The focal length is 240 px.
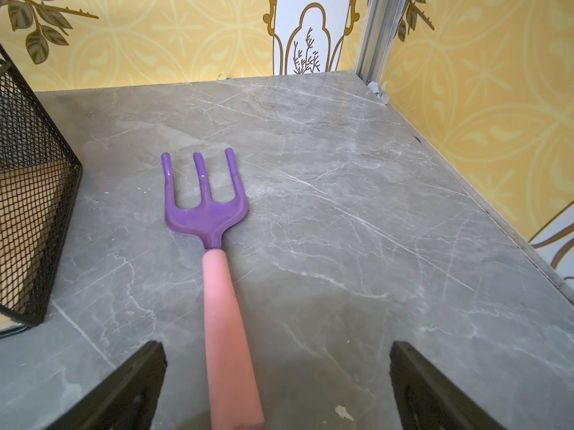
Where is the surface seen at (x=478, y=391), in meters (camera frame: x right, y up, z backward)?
(0.113, -0.098, -0.150)

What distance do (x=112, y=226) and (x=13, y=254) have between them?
0.07 metres

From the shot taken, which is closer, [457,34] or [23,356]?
[23,356]

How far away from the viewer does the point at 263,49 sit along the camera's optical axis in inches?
16.10

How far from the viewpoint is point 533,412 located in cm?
14.7

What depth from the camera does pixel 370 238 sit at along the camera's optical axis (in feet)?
0.70

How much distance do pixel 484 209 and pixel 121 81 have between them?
1.725ft

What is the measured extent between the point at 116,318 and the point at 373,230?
0.21m

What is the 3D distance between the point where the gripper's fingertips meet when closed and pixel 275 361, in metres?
0.06

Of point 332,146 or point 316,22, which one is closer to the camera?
point 332,146

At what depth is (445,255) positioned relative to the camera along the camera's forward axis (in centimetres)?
21.2

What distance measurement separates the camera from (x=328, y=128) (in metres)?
0.32

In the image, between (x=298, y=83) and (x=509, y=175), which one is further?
(x=298, y=83)

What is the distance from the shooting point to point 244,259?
18.9cm

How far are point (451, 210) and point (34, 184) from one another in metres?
0.40

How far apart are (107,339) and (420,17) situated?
1.679ft

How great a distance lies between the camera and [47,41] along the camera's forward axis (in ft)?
1.08

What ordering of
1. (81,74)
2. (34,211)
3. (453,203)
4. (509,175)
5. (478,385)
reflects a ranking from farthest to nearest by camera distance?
(81,74) > (509,175) > (453,203) > (34,211) > (478,385)

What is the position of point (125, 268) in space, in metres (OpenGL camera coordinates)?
(-0.122, -0.038, -0.175)

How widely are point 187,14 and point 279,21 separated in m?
0.14

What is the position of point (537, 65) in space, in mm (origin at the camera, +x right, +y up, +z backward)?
(244, 137, -251)

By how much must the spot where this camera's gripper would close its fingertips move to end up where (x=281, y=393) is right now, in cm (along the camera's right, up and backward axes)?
(0.2, -4.4, -4.3)

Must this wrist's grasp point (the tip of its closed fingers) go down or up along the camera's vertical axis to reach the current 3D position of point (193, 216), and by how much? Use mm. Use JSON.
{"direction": "up", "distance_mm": 50}

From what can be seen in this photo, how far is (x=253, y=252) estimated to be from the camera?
194 mm

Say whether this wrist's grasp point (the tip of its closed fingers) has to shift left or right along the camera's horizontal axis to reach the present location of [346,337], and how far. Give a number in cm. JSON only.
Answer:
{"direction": "right", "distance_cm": 4.4}

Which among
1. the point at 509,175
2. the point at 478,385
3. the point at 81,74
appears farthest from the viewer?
the point at 81,74

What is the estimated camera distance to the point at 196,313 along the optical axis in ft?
0.53
